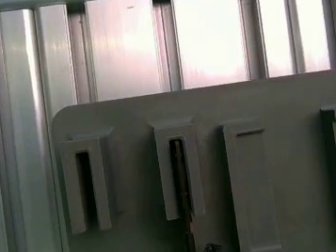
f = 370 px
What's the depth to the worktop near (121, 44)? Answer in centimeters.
17.1
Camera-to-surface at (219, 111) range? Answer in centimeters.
16.5
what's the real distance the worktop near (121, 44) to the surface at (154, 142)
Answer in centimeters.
4.8
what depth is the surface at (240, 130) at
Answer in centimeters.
15.6
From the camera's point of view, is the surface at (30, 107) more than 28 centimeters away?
no
